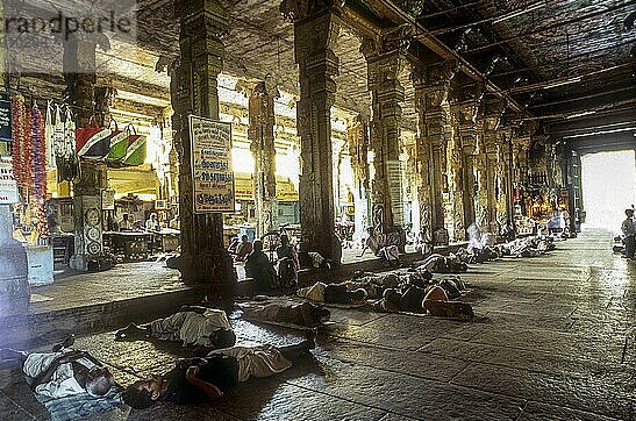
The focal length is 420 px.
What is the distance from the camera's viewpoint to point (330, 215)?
939 cm

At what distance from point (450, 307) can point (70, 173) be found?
9.72m

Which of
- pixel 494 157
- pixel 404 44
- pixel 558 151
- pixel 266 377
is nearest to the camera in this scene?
pixel 266 377

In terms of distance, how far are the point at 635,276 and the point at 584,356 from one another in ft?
21.1

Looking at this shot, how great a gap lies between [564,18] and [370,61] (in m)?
6.73

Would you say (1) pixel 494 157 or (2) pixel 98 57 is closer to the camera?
(2) pixel 98 57

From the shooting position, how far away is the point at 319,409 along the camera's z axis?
2811 mm

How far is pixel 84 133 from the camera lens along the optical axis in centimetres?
995

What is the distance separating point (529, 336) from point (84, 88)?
37.9 ft

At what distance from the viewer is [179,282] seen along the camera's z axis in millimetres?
7519

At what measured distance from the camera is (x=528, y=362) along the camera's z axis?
3651 mm

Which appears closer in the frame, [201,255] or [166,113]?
[201,255]

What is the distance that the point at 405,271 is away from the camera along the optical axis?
1016 centimetres

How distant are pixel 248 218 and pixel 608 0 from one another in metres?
17.7

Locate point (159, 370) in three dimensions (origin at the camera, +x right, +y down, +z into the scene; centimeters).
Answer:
(-142, 144, 373)

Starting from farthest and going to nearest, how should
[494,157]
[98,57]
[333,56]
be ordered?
[494,157] > [98,57] > [333,56]

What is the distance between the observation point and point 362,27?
1122 centimetres

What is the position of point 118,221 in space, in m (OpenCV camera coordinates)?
(-8.59, 0.48, 17.87)

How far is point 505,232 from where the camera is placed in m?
19.5

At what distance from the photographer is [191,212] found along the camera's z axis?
7.25 m

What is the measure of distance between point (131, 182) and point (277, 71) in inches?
399

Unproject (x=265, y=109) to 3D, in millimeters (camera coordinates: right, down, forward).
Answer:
(-2062, -3949, 16555)

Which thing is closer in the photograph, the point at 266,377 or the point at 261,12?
the point at 266,377
